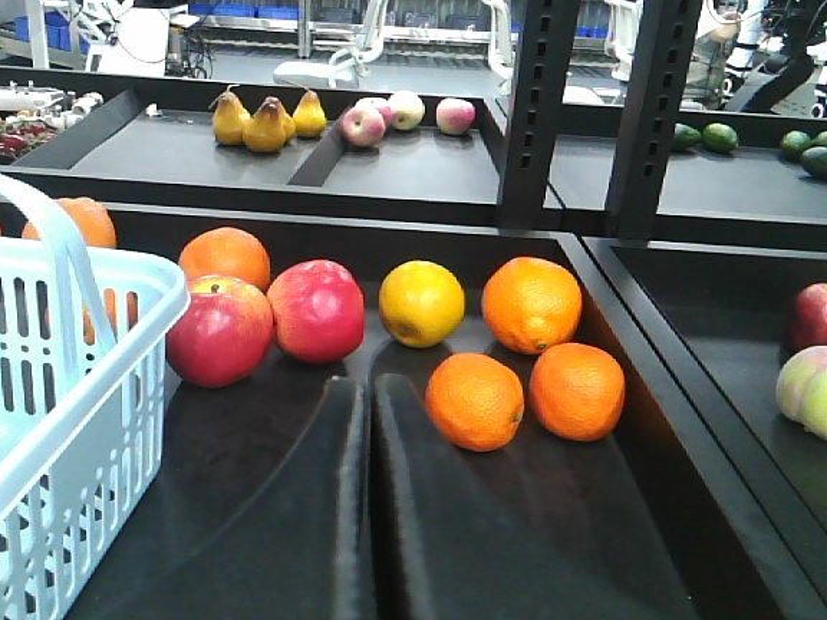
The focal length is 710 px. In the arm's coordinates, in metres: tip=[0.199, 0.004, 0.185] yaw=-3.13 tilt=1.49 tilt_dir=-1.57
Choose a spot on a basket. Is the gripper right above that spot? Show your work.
Basket: pixel (33, 525)
Going straight down, the gripper lands: below the picture
Offset right in the picture ≈ -0.126 m
Offset up in the picture ≈ 0.136 m
Picture right, in the arm's axes = (cos(yaw), sin(yaw)) = (cos(-3.13), sin(-3.13)) = (-1.000, -0.012)
Picture up, in the arm's axes = (-sin(yaw), cos(yaw)) = (0.012, -1.000)
Move = offset right * picture right + offset up * picture up = -0.126 * (-1.000, -0.012) + 0.136 * (0.012, -1.000) = (0.128, -0.134) m
Target = tip + move = (0.199, 0.004) + (0.128, -0.134) = (0.327, -0.130) m
Distance to move = sqrt(0.128^2 + (-0.134)^2) = 0.185 m
Lined up (within 0.02 m)? 0.185 >= 0.02, so no
